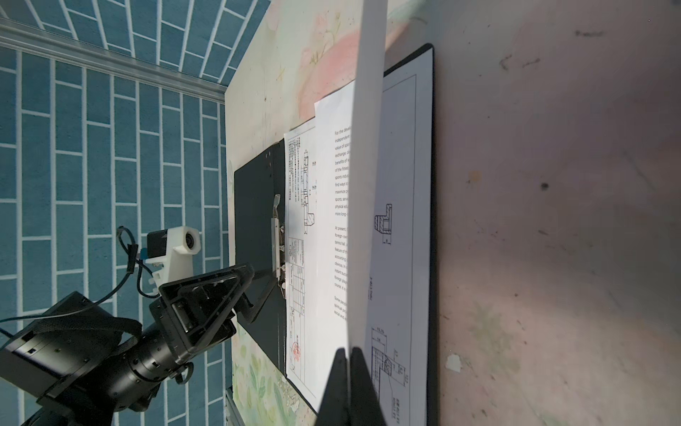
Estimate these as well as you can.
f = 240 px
The metal clamp at (277, 244) and the folder at (258, 192) are 12.1 cm apart.
In camera coordinates, the text sheet at (339, 220) has a depth of 20.3 cm.
The depth of the metal clamp at (277, 244) exceeds that of the drawing sheet at (401, 220) by 14.6 cm.
